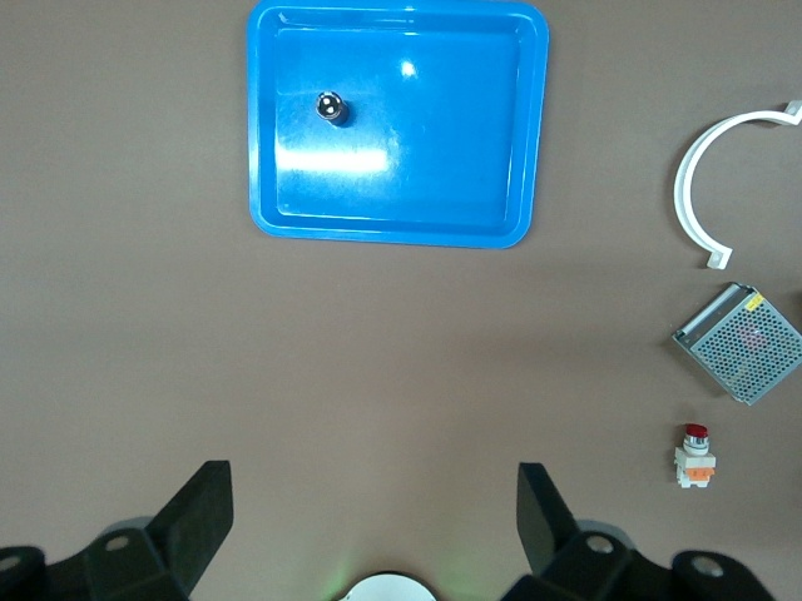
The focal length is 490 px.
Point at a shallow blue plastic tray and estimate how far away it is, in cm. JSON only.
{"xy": [430, 162], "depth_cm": 58.3}
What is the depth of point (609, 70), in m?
0.55
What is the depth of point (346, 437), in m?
0.67
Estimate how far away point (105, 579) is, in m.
0.09
